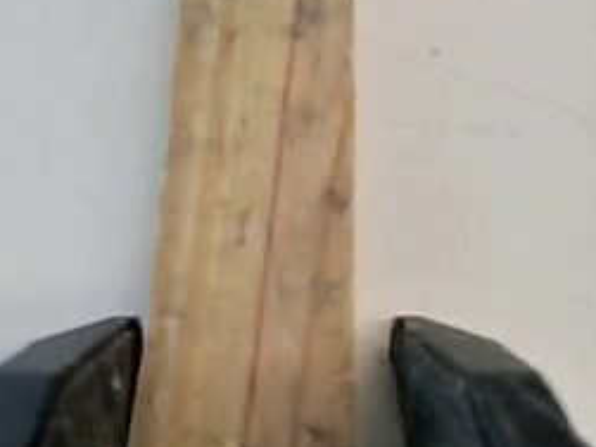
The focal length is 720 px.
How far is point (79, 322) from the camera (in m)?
0.109
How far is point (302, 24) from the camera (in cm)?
10.5
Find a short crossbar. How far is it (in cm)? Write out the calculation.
Position in the image: (262, 238)
Endpoints: (152, 279), (351, 282)
Span in pixels = sqrt((351 - 152)^2 + (282 - 279)^2) = 199 px
Actual span ≈ 2.7 cm
Depth = focal length * actual span / span in pixels = 720 * 2.7 / 199 = 9.8 cm
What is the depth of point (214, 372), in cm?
9.3
